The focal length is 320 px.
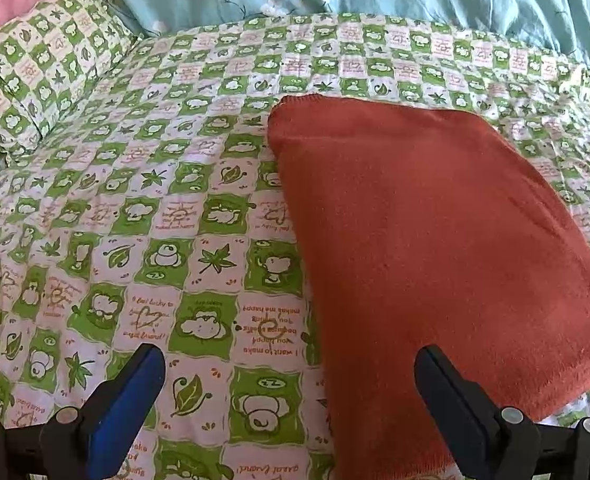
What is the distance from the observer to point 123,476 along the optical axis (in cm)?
12.2

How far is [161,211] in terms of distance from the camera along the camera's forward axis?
264 mm

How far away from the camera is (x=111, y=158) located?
1.060 feet

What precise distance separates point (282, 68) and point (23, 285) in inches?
16.62

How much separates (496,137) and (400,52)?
0.268 metres

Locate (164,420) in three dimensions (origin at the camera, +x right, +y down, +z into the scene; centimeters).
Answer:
(-7.2, 9.9, 14.9)

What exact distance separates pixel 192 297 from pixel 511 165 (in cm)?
29.0

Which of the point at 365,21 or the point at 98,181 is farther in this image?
the point at 365,21

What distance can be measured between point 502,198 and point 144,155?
351mm

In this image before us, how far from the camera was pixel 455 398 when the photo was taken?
0.243ft

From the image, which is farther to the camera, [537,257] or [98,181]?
[98,181]

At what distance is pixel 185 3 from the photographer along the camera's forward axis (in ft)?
1.544

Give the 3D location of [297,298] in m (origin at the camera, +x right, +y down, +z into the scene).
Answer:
(0.002, 0.038, 0.207)

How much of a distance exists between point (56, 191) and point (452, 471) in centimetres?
42.8

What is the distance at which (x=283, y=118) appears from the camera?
0.298 meters

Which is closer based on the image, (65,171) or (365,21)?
(65,171)

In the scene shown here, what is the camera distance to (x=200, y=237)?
24.4 cm

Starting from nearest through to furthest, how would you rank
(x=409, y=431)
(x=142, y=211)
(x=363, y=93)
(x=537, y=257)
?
(x=409, y=431)
(x=537, y=257)
(x=142, y=211)
(x=363, y=93)

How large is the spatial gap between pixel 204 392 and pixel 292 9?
61.0 centimetres

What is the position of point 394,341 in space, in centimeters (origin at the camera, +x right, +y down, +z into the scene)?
(5.0, 5.0, 15.1)

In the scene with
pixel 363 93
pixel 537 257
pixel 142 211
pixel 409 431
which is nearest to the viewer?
pixel 409 431

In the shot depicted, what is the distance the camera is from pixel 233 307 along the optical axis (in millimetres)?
202

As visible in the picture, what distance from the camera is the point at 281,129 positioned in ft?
0.947
